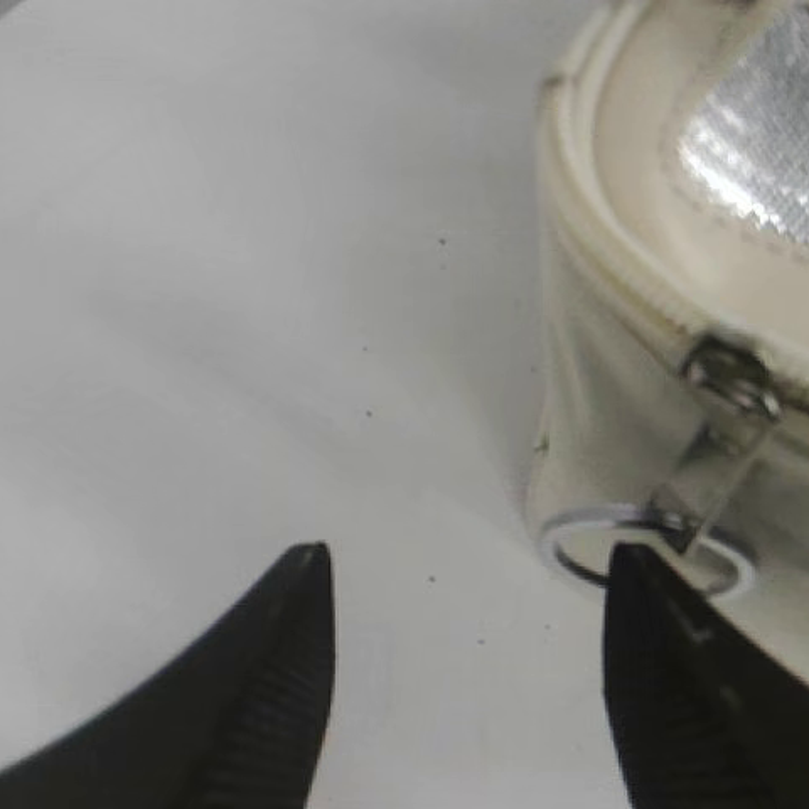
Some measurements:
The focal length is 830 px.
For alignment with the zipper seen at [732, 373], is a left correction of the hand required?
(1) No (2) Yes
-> (1) No
